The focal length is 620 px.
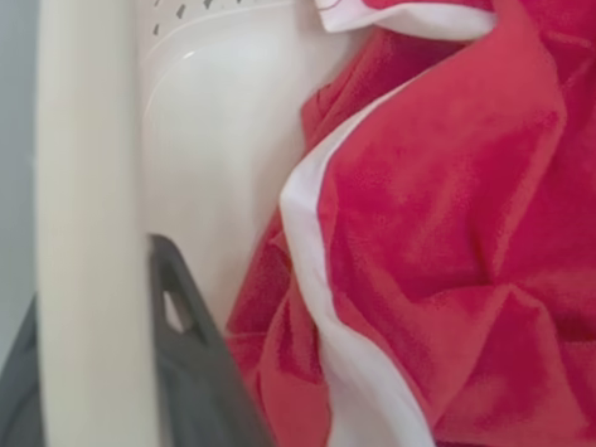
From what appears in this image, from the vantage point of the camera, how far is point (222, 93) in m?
0.219

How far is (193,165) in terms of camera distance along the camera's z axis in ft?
0.709

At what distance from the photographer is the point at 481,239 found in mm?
198

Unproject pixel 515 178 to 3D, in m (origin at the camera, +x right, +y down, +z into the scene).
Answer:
(0.059, -0.013, 0.193)

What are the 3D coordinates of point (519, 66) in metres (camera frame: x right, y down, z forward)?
(0.059, -0.044, 0.187)

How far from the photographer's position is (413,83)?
18.8 cm

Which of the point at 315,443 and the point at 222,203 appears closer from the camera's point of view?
the point at 315,443

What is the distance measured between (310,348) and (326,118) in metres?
0.079

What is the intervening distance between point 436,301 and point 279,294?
0.163 ft

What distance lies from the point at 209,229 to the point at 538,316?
0.099 m

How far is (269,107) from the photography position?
22.4cm

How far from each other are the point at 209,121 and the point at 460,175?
8.2cm

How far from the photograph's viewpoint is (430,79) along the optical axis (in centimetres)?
18.7

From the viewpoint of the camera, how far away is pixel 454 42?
20.1 centimetres

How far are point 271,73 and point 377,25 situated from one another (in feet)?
0.129

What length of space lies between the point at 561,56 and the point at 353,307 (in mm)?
101

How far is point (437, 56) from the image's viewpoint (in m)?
0.207

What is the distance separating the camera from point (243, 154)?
222 mm

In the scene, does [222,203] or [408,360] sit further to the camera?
[222,203]

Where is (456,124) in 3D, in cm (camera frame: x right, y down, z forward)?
(4.3, -2.8, 18.8)
